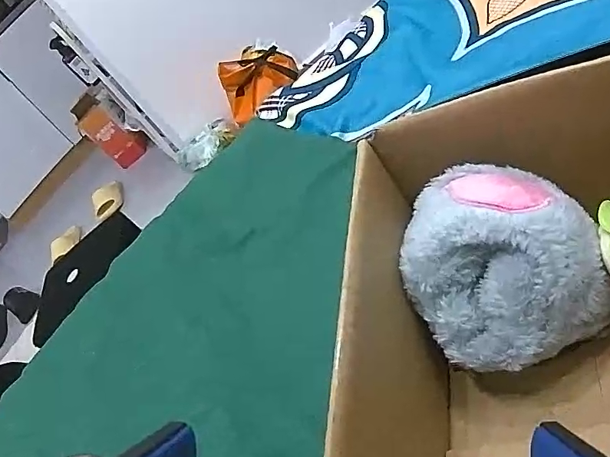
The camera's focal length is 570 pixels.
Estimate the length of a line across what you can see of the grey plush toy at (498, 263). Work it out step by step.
Physical size ≈ 8.1 cm
Edges: (415, 306), (590, 217)
Size in the image = √((590 - 415)² + (306 - 217)²) = 196 px
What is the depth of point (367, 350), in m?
0.201
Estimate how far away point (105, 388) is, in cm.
44.2
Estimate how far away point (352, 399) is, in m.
0.183
